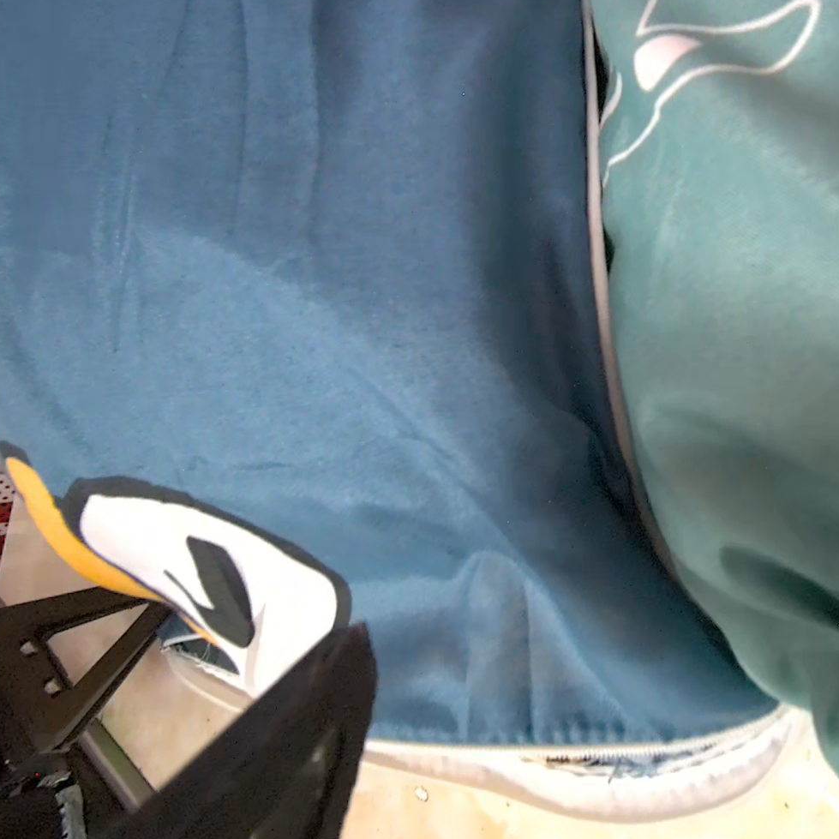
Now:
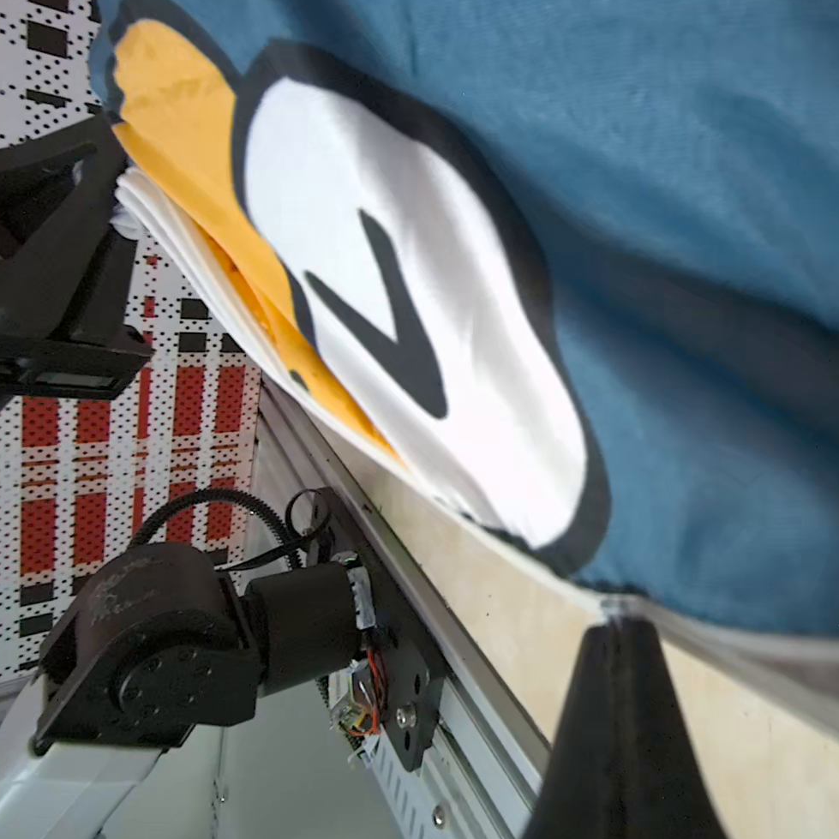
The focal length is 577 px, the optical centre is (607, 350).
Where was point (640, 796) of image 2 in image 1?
on the gripper
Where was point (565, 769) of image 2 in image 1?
on the gripper
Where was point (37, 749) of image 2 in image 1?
out of view
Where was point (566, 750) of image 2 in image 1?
on the gripper
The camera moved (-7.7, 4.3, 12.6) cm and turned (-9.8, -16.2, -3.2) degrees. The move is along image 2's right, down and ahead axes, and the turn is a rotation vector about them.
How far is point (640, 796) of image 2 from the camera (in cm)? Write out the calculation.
In image 1: it moves with the camera, so can't triangulate
Depth by eye ≈ 6.2 cm
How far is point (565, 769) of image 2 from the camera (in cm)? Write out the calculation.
In image 1: it moves with the camera, so can't triangulate
Depth by eye ≈ 6.5 cm
